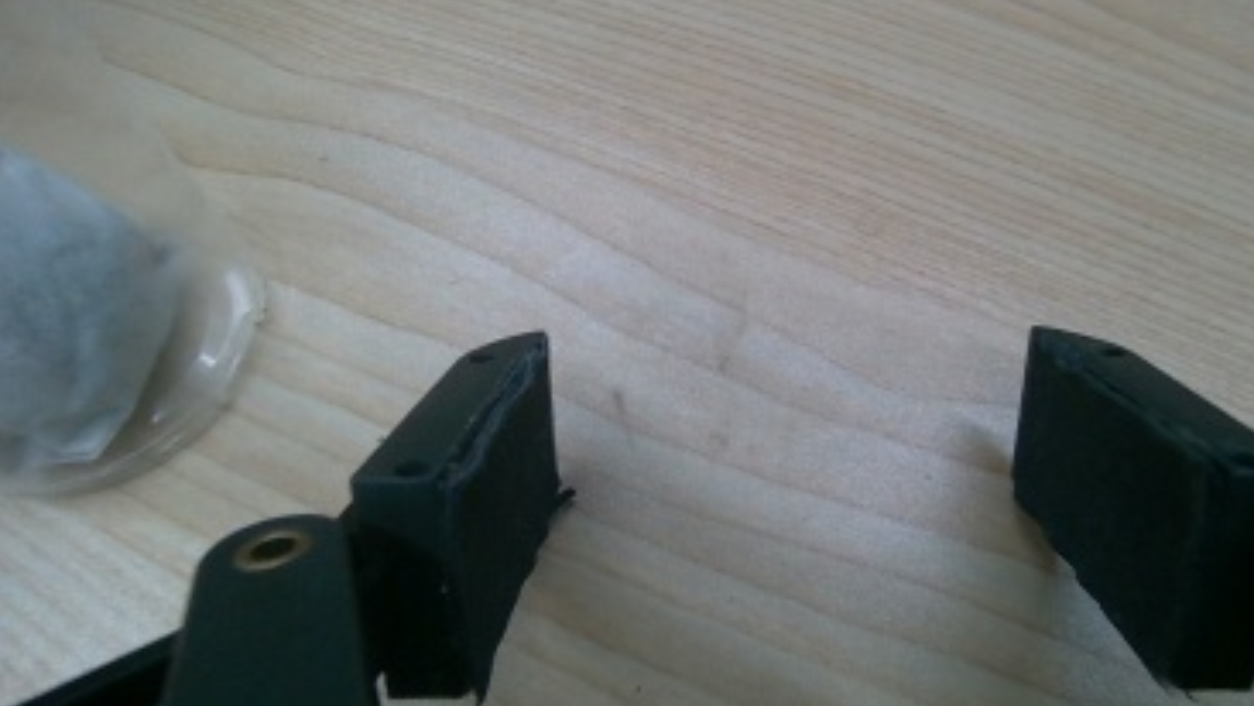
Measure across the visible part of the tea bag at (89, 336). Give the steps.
True size ≈ 3.8 cm
Endpoints: (89, 193), (89, 460)
Size in pixels = 460 − 193 = 267 px
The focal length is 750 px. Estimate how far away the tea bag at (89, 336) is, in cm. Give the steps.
Distance from the camera = focal length × true size ÷ size in pixels = 750 × 3.8 ÷ 267 = 10.7 cm
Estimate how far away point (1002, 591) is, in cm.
9.8
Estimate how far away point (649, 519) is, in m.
0.103
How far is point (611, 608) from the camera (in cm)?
9.7
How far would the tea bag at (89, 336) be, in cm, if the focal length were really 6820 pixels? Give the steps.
Distance from the camera = focal length × true size ÷ size in pixels = 6820 × 3.8 ÷ 267 = 97.1 cm
